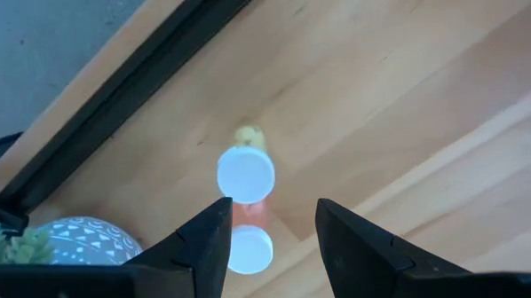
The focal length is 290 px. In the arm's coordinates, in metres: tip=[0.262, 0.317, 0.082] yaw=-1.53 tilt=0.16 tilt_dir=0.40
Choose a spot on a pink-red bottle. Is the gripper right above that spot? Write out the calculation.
Pink-red bottle: pixel (247, 241)
Going straight down, the gripper lands at: (274, 197)
Error right in the picture ≈ -0.013 m
Error up in the picture ≈ -0.024 m
Picture right, in the arm's axes = (cos(yaw), sin(yaw)) = (cos(-1.53), sin(-1.53)) = (0.041, -0.999)
Picture up, in the arm's axes = (-sin(yaw), cos(yaw)) = (0.999, 0.041)
Move = error right × picture right + error up × picture up = -0.013 × (0.041, -0.999) + (-0.024) × (0.999, 0.041) = (-0.025, 0.012) m
Target = tip + move = (0.262, 0.317) + (-0.025, 0.012) = (0.237, 0.329) m
Length of the move = √((-0.025)² + 0.012²) = 0.028 m
Lined up (within 0.02 m)? 0.028 ≥ 0.02, so no
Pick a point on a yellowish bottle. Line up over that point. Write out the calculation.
Yellowish bottle: pixel (246, 170)
Going straight down, the gripper lands at: (274, 197)
Error right in the picture ≈ -0.012 m
Error up in the picture ≈ 0.013 m
Picture right, in the arm's axes = (cos(yaw), sin(yaw)) = (cos(-1.53), sin(-1.53)) = (0.041, -0.999)
Picture up, in the arm's axes = (-sin(yaw), cos(yaw)) = (0.999, 0.041)
Move = error right × picture right + error up × picture up = -0.012 × (0.041, -0.999) + 0.013 × (0.999, 0.041) = (0.012, 0.013) m
Target = tip + move = (0.262, 0.317) + (0.012, 0.013) = (0.274, 0.330) m
Length of the move = √(0.012² + 0.013²) = 0.018 m
Lined up already (within 0.02 m)? 0.018 < 0.02, so yes
